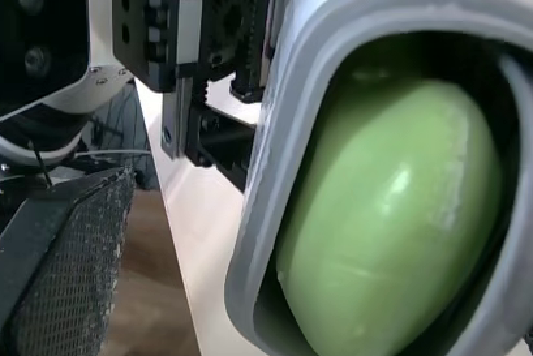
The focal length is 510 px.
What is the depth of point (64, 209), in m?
0.072
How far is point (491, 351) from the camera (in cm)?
6.1
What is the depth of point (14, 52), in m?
0.125
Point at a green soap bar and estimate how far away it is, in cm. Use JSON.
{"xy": [394, 205], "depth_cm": 5.9}
